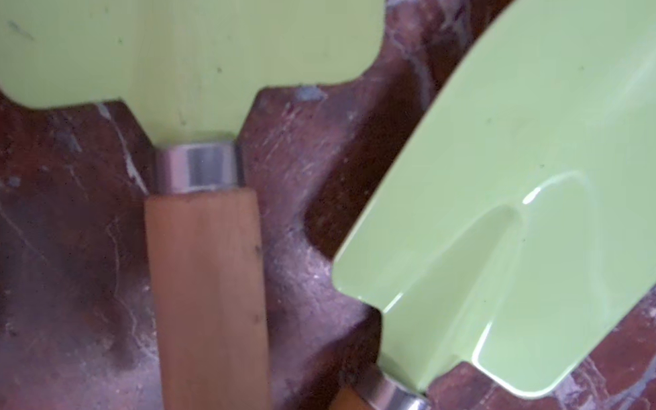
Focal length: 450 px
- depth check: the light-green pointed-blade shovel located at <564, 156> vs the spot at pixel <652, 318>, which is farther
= spot at pixel <652, 318>
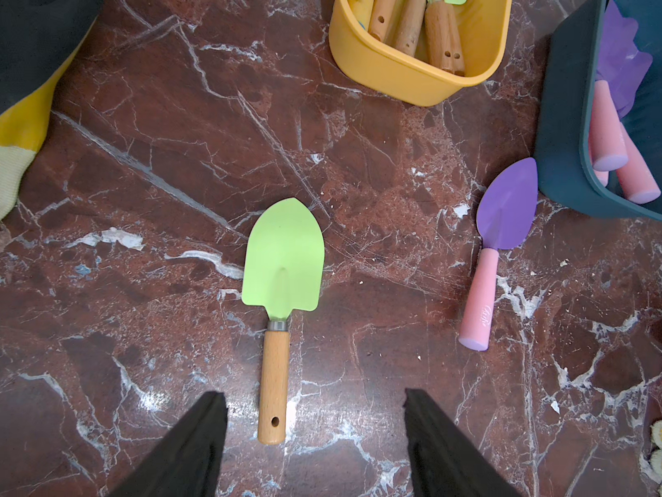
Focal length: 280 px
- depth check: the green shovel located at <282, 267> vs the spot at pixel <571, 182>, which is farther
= spot at pixel <571, 182>
